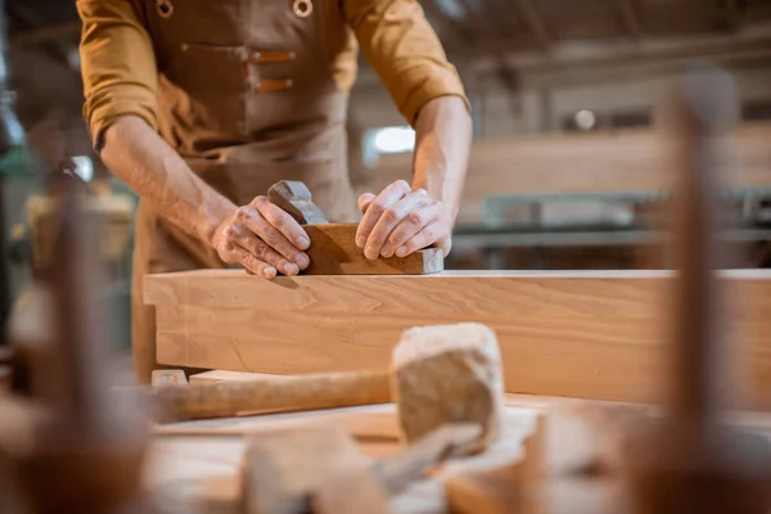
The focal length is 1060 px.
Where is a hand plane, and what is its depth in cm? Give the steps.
Position in the image: (343, 240)
Edge pixels: (267, 197), (438, 271)
Size in pixels = sqrt((438 - 267)^2 + (271 - 197)^2) = 186 px
Physical size ≈ 22.0 cm
Depth = focal length * physical size / size in pixels = 1060 * 22.0 / 186 = 125.4 cm
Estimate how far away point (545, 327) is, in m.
1.126
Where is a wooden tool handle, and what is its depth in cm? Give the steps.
Position in the image: (270, 395)
Edge pixels: (154, 405), (388, 387)
Size in pixels = sqrt((388 - 154)^2 + (405 - 387)^2) = 235 px
Physical size ≈ 21.8 cm
Depth = focal length * physical size / size in pixels = 1060 * 21.8 / 235 = 98.3 cm
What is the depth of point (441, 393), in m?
0.925
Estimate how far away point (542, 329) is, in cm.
112.8
